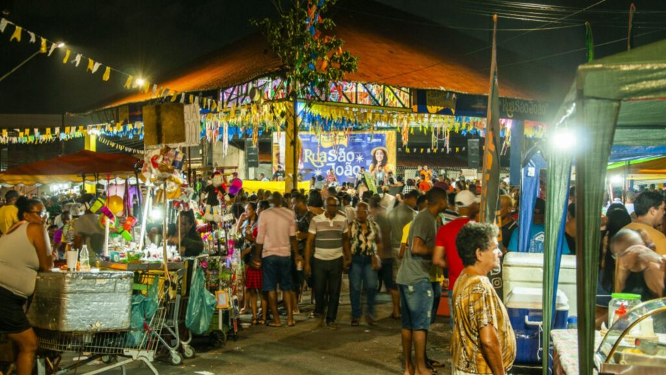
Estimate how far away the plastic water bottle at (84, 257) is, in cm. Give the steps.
Edge pixels: (84, 244), (84, 270)
True size ≈ 30.8 cm
Size in pixels = 270 − 244 = 26 px
Focal length ≈ 650 px
Depth = focal length × true size / size in pixels = 650 × 30.8 / 26 = 770.0 cm
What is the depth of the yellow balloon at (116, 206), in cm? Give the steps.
Edge pixels: (115, 194), (115, 215)
True size ≈ 32.8 cm
Size in pixels = 215 − 194 = 21 px
Depth = focal length × true size / size in pixels = 650 × 32.8 / 21 = 1015.2 cm
